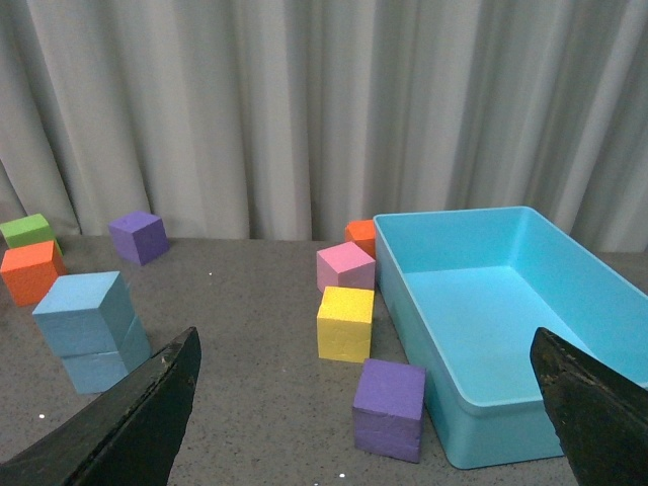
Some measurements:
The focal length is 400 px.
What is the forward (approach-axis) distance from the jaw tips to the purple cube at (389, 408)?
About 15.0 cm.
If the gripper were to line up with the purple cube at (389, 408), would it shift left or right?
Easy: right.
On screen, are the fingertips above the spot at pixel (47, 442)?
Yes.
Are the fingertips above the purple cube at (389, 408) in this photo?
Yes.
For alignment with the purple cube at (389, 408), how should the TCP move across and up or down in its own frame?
Shift 4.6 cm right and 21.8 cm down.
